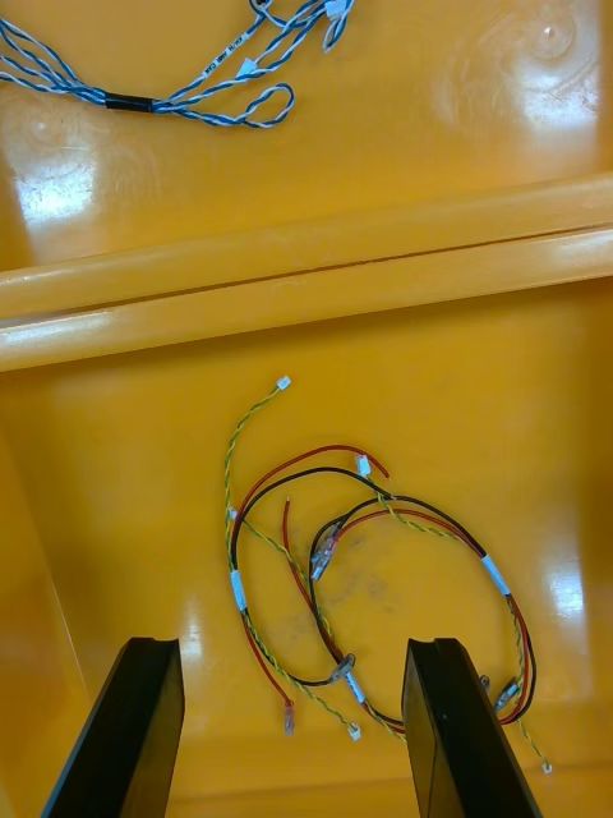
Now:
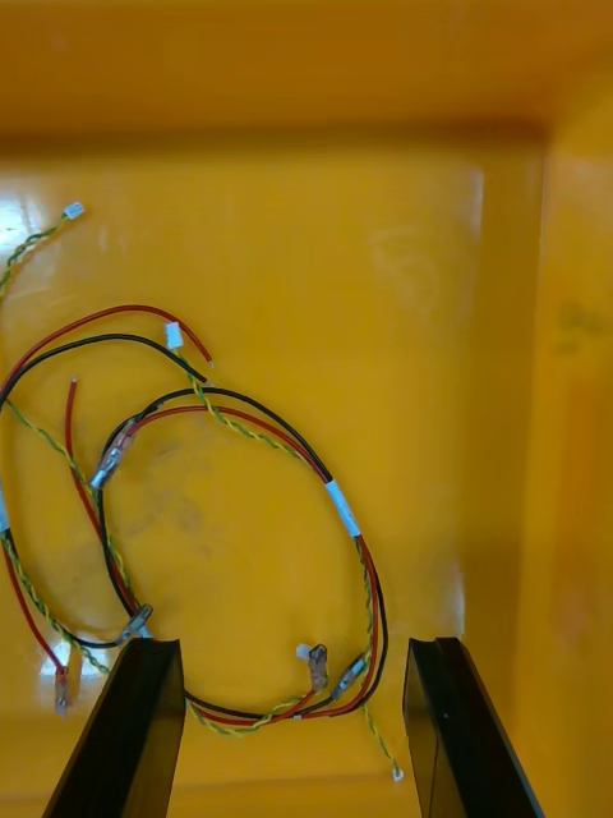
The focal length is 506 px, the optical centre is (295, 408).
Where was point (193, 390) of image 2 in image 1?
[377, 500]
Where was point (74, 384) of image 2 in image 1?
[288, 502]
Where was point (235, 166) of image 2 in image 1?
[400, 338]
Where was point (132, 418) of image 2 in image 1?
[332, 523]
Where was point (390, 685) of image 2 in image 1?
[538, 702]
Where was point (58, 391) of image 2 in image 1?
[276, 509]
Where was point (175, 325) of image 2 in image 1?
[364, 458]
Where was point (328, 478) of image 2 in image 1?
[483, 554]
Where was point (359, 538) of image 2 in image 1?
[509, 596]
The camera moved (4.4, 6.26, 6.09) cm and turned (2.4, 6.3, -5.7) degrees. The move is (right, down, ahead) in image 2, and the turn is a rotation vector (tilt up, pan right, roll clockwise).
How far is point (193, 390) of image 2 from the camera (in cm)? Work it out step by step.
In image 1: (377, 500)
Lens distortion: small
With the camera's turn undone = (377, 500) rotated by (-2.4, -6.3, 5.7) degrees = (311, 526)
Shift in y = 526 - 390 = 136 px
Pixels from centre = 526 - 408 = 118 px
Depth = (focal length * move down - pixels from centre * move ahead) / shift = (506 * 6.26 - 118 * 6.09) / 136 = (3167.56 - 718.62) / 136 = 2448.94 / 136 = 18.0 cm
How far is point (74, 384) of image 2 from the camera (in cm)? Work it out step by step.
In image 1: (288, 502)
Lens distortion: small
With the camera's turn undone = (288, 502) rotated by (-2.4, -6.3, 5.7) degrees = (221, 521)
Shift in x = 221 - 74 = 147 px
Pixels from centre = 221 - 295 = -74 px
Depth = (focal length * move right - pixels from centre * move ahead) / shift = (506 * 4.4 - (-74) * 6.09) / 147 = (2226.4 - (-450.66)) / 147 = 2677.06 / 147 = 18.2 cm
